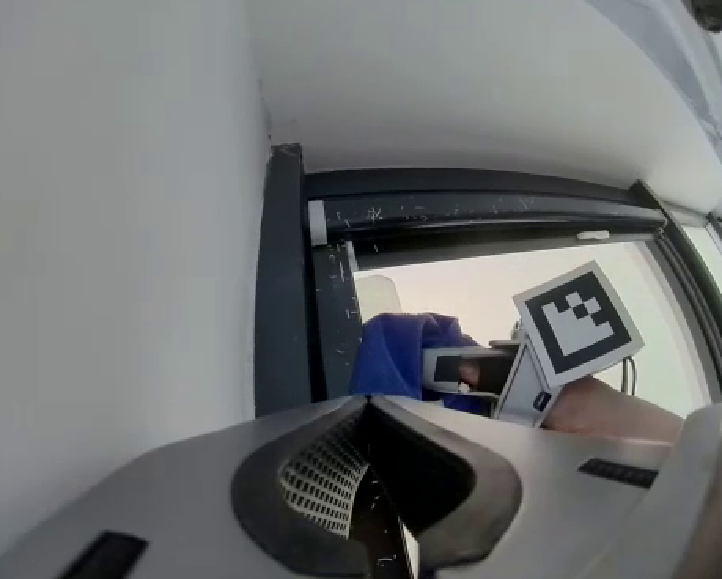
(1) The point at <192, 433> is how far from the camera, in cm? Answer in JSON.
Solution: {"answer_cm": 7.0}
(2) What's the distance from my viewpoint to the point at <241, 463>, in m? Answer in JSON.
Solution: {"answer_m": 0.052}
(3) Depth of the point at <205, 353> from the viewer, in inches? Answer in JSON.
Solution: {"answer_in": 3.7}
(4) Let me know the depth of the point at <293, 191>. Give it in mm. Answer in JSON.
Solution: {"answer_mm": 222}
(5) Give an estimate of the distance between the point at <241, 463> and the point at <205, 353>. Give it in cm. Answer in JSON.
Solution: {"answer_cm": 5.8}
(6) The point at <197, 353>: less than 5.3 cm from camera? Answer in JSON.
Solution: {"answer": false}
